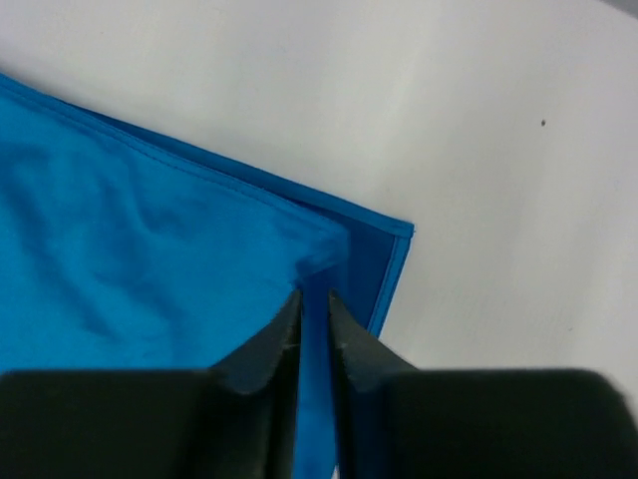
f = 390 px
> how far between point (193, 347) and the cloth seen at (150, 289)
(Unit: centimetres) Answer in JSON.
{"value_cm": 3.8}
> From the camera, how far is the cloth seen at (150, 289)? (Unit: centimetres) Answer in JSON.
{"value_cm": 20.0}
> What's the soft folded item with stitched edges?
a cloth
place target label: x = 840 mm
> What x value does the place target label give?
840 mm
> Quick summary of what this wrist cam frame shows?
A folded cloth lies on a pale flat surface, with the gripper's two dark fingers over it at the bottom of the view.
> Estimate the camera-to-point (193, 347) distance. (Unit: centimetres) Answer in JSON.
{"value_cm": 20.6}
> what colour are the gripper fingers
black
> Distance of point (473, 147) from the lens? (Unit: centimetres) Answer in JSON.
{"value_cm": 22.2}
